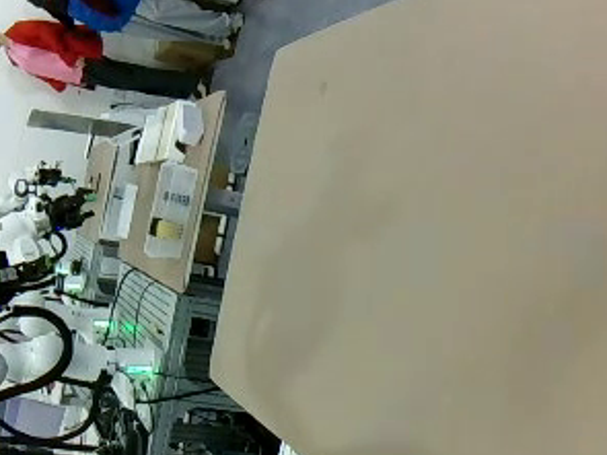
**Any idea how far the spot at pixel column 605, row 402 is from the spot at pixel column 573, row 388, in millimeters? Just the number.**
36

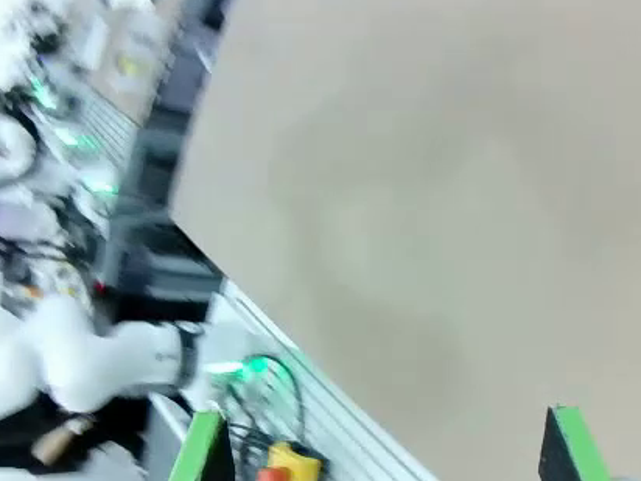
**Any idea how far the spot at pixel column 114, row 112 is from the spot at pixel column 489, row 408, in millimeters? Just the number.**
2003

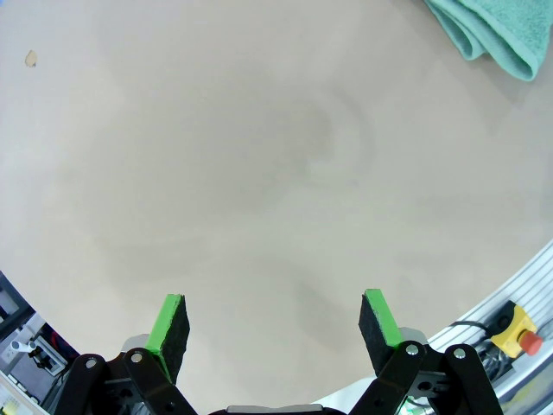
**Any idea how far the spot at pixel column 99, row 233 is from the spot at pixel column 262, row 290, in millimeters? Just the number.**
166

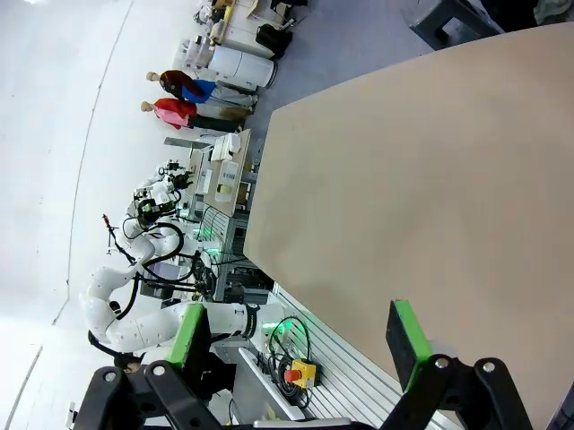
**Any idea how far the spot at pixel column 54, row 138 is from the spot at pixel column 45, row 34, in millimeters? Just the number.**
1978

